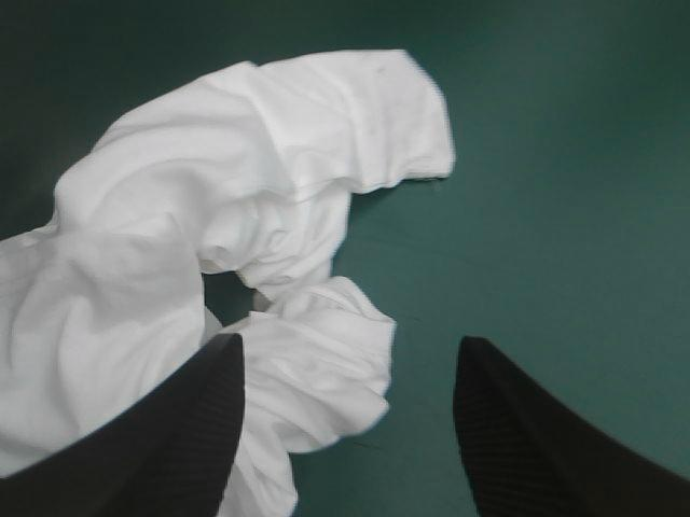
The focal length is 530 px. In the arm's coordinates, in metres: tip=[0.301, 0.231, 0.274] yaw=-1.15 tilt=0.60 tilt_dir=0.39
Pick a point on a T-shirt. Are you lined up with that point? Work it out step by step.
T-shirt: pixel (216, 215)
Going straight down, the gripper lands at: (337, 367)
Offset right in the image ≈ -0.056 m
Offset up in the image ≈ 0.065 m
Image right, in the arm's axes = (cos(yaw), sin(yaw)) = (cos(-1.15), sin(-1.15)) = (0.408, -0.913)
Image up, in the arm's axes = (-sin(yaw), cos(yaw)) = (0.913, 0.408)
Move = offset right × image right + offset up × image up = -0.056 × (0.408, -0.913) + 0.065 × (0.913, 0.408) = (0.036, 0.078) m
Goal = tip + move = (0.301, 0.231) + (0.036, 0.078) = (0.337, 0.309) m
Length of the move = √(0.036² + 0.078²) = 0.086 m
Lined up (within 0.02 m)? 0.086 ≥ 0.02, so no
